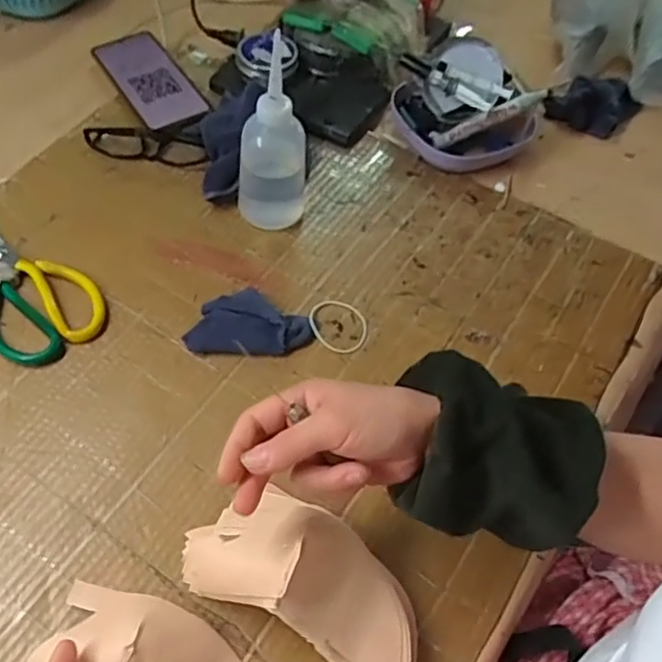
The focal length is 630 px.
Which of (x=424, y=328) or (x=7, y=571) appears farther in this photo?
(x=424, y=328)

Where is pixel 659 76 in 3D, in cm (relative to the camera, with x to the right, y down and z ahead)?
(37.8, -28.7, 82.5)

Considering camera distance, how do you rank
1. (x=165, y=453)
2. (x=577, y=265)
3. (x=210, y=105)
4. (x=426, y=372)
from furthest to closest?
(x=210, y=105) → (x=577, y=265) → (x=165, y=453) → (x=426, y=372)

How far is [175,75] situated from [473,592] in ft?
2.072

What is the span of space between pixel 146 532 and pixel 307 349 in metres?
0.210

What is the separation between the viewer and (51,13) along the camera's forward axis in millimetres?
811

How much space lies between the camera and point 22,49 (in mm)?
777

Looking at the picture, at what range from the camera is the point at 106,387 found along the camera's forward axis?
518 millimetres

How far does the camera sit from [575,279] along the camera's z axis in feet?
2.122

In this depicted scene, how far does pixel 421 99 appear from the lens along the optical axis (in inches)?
28.92

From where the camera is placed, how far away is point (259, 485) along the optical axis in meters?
0.367

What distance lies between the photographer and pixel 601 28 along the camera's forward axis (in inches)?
31.57

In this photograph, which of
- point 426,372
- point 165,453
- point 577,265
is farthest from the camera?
point 577,265

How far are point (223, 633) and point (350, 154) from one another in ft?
1.689

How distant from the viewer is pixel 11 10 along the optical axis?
2.613 feet

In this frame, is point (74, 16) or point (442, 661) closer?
point (442, 661)

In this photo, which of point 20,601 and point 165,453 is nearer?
point 20,601

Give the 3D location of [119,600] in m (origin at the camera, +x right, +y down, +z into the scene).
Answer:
(-0.150, 0.190, 0.408)

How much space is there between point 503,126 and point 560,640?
0.509 m

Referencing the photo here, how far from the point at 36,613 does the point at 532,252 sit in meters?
0.553

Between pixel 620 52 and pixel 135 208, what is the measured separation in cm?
61.2

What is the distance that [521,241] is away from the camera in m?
0.670

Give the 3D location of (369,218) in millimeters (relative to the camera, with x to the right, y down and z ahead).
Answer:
(36, -109, 671)
